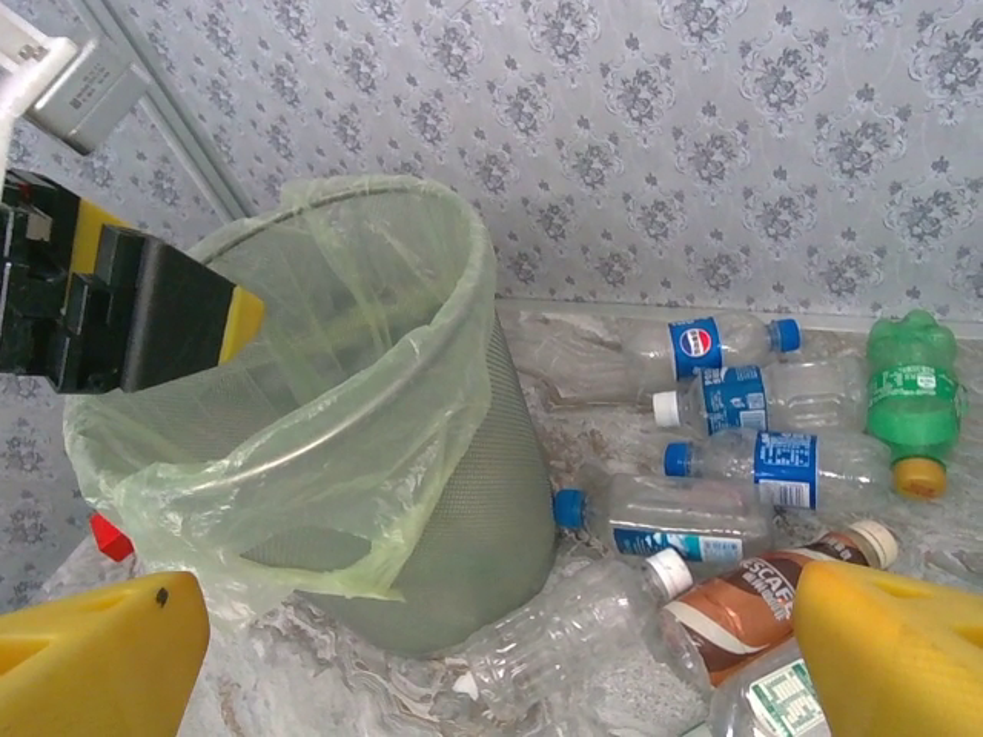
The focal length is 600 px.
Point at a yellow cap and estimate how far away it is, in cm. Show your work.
Location: (919, 476)
Endpoints: (919, 458), (919, 498)
Size in the image = 498 - 458 = 40 px
Actual size ≈ 2.8 cm
Depth = focal length × actual size / size in the image = 600 × 2.8 / 40 = 42.0 cm
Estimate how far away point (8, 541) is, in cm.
67.7
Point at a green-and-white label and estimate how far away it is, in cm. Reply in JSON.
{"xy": [902, 380], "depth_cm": 44.6}
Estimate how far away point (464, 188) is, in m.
0.692
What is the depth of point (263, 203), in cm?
86.5
